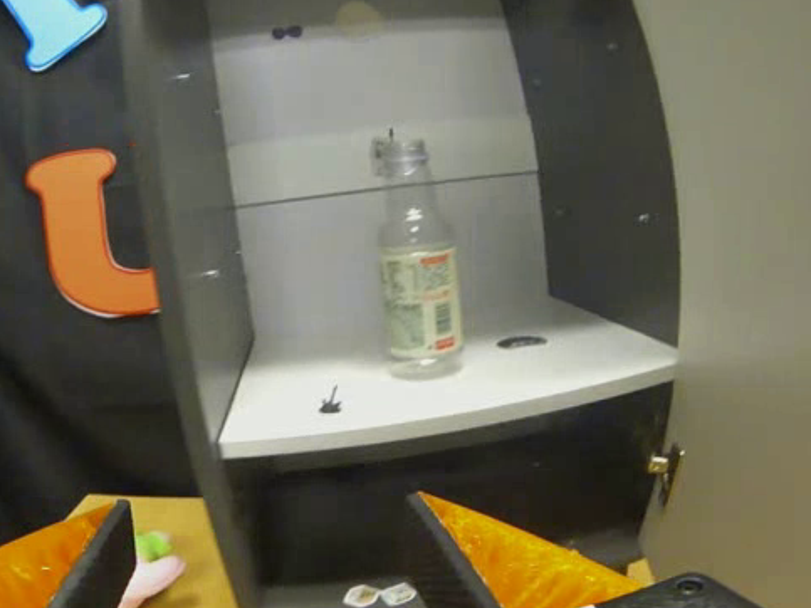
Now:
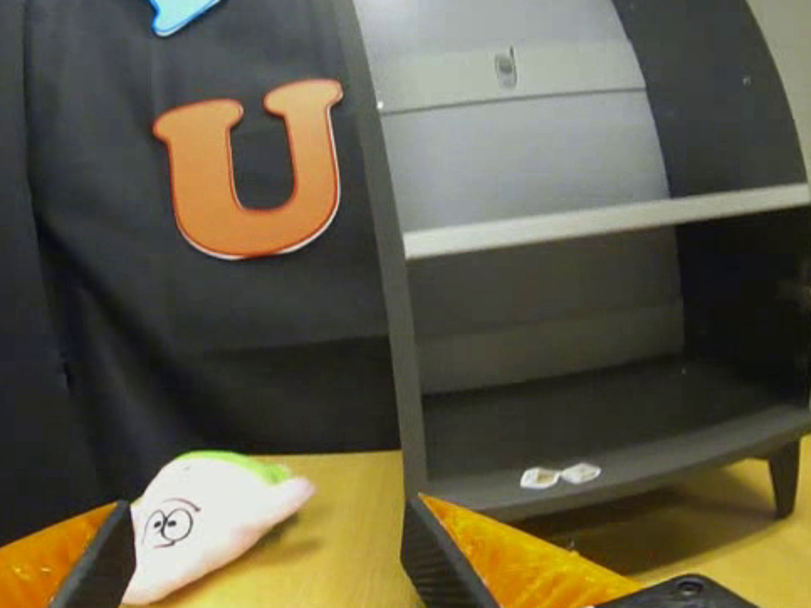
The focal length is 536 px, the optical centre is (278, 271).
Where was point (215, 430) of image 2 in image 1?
[112, 476]
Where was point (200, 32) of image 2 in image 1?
[74, 68]
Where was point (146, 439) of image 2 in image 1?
[49, 484]
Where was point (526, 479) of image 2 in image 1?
[349, 596]
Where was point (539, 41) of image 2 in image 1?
[425, 119]
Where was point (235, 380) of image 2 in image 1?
[119, 431]
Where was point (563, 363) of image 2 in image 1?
[419, 448]
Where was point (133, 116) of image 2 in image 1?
[7, 163]
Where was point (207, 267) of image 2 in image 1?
[87, 325]
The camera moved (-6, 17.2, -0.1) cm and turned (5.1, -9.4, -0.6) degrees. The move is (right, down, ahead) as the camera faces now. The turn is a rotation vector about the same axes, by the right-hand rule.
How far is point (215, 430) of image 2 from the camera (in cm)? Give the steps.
In image 1: (112, 476)
Lens distortion: too large to triangulate
Depth ≈ 82.0 cm
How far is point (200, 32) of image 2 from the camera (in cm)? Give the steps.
In image 1: (74, 68)
Lens distortion: too large to triangulate
Depth ≈ 84.4 cm
